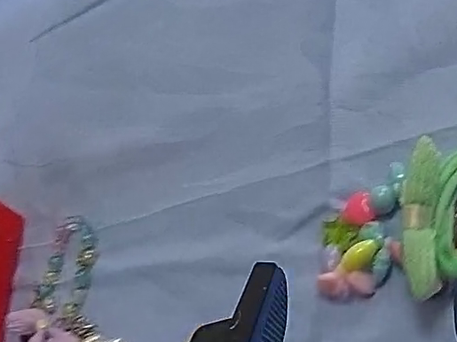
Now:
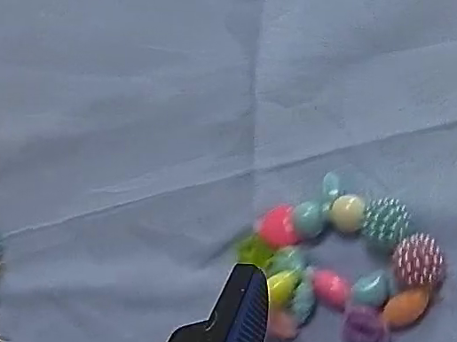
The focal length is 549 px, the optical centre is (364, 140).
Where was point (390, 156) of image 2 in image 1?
[439, 144]
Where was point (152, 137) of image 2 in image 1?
[240, 140]
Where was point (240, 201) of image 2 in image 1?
[318, 184]
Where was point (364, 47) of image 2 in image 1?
[416, 64]
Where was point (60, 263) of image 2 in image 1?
[155, 245]
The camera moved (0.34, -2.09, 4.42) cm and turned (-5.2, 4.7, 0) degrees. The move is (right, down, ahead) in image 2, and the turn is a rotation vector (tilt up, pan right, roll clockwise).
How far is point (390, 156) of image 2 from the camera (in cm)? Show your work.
Match in image 1: (439, 144)
Lens distortion: small
With the camera's turn undone = (439, 144) rotated by (5.2, -4.7, 0) degrees = (394, 94)
Shift in y = 94 - 156 = -62 px
Pixels from centre = 94 - 140 = -46 px
Depth = (focal length * move down - pixels from centre * move ahead) / shift = (549 * (-2.09) - (-46) * 4.42) / (-62) = (-1147.41 - (-203.32)) / (-62) = -944.09 / (-62) = 15.2 cm
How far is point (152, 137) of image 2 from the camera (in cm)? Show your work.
Match in image 1: (240, 140)
Lens distortion: too large to triangulate
Estimated depth ~ 19.4 cm
